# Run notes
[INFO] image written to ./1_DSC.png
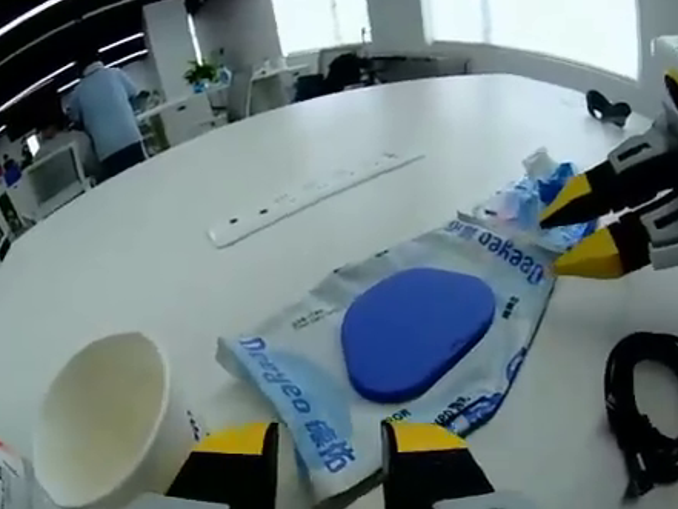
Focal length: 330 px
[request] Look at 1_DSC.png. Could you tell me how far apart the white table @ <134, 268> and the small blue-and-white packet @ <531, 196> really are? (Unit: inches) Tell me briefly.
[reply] About 15.1 inches.
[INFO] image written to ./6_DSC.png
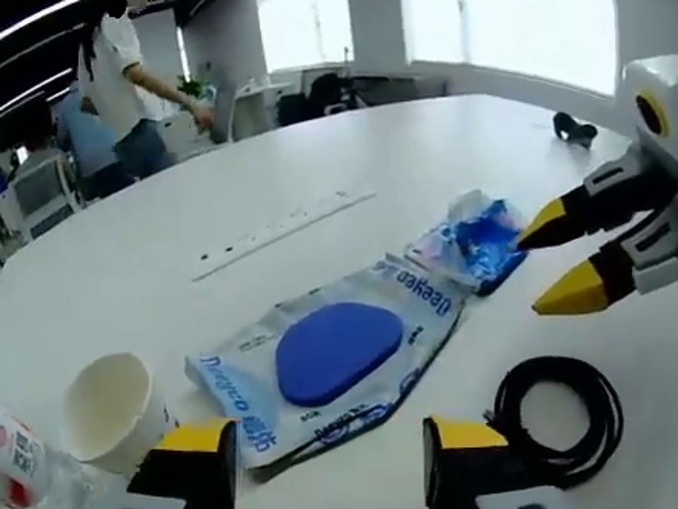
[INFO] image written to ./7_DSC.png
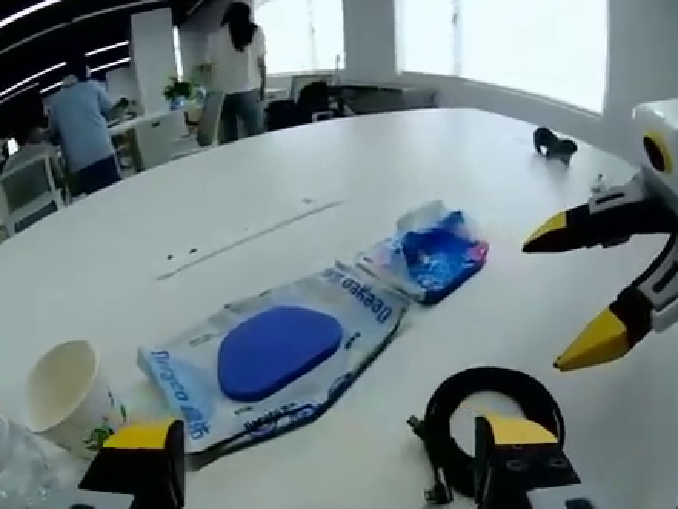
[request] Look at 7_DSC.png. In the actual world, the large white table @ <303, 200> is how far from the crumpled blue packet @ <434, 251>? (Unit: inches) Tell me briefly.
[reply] Around 9.6 inches, point to point.
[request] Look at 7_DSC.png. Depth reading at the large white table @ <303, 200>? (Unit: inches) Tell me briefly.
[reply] It's about 20.5 inches away.
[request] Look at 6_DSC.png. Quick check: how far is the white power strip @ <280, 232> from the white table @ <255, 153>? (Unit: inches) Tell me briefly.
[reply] Straight line: 17.3 inches.
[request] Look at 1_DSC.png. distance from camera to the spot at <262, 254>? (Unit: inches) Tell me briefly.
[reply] About 11.1 inches from the camera.
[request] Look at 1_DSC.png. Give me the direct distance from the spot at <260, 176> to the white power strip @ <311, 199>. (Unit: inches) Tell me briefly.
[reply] It's about 4.8 inches.
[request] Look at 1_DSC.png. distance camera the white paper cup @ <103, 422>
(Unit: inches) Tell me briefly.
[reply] 3.9 inches or so.
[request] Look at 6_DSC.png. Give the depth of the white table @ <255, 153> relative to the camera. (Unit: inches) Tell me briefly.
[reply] 30.4 inches from the camera.
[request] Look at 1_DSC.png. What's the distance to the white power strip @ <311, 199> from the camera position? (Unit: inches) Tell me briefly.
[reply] The white power strip @ <311, 199> sits about 13.9 inches away.
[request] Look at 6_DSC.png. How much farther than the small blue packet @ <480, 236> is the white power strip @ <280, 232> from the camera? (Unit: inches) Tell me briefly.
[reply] Around 3.0 inches deeper.
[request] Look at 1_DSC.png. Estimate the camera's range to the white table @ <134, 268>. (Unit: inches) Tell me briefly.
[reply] About 11.6 inches from the camera.
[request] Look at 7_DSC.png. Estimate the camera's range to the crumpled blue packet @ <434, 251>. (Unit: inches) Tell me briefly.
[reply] It's about 14.1 inches away.
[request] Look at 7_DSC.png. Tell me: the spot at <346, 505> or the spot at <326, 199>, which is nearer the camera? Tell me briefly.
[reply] The spot at <346, 505>, by the look of it.
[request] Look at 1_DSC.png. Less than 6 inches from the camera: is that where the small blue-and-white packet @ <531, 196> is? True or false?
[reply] False.
